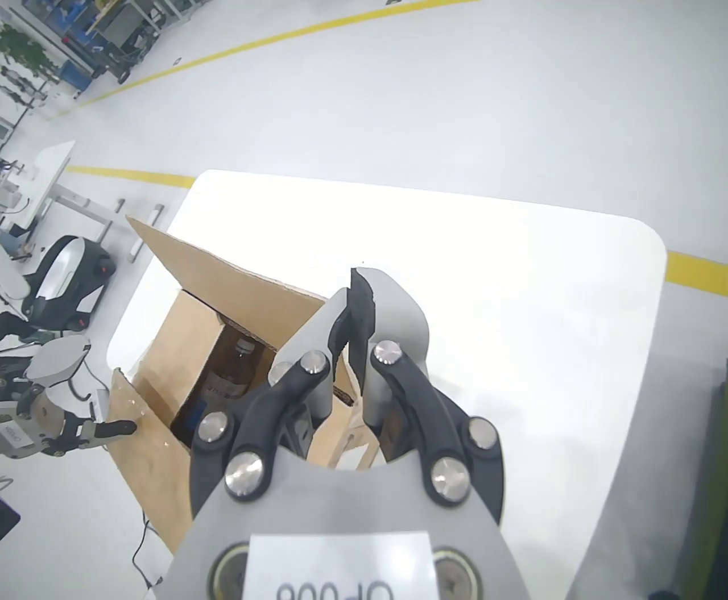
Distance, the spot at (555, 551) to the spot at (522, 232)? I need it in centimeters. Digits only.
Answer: 37.2
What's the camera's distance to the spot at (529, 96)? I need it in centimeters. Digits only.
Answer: 109.7
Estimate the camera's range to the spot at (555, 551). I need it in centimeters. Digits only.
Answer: 25.6
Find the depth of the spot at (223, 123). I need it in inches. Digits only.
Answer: 80.0
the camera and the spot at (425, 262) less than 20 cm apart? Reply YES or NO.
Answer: NO
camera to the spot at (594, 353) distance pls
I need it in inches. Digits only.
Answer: 11.5
